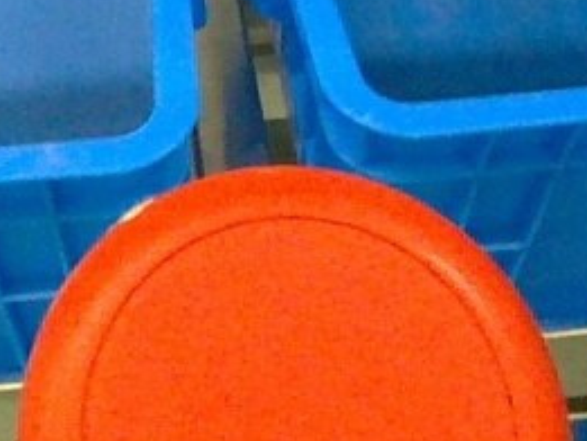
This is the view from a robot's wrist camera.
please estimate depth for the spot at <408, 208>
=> Roughly 7.2 cm.
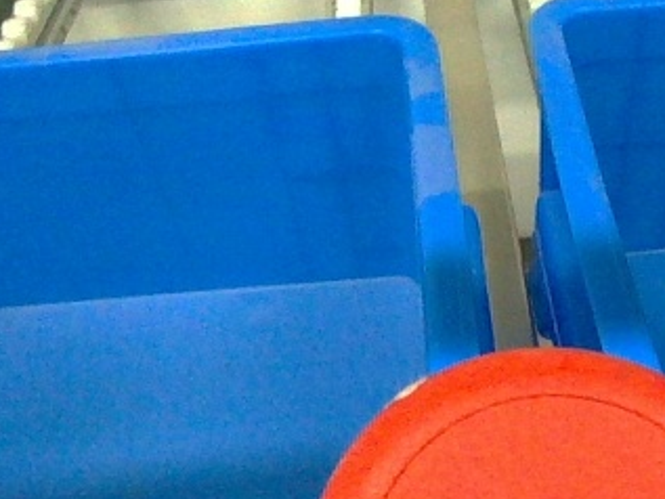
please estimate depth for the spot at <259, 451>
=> Roughly 41.4 cm.
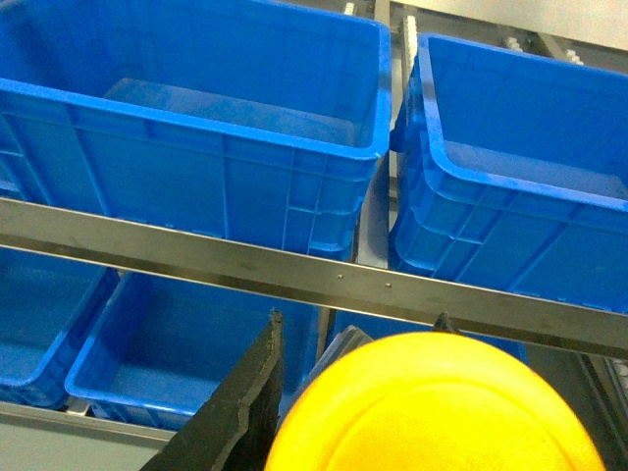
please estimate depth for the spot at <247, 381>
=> Roughly 7.5 cm.
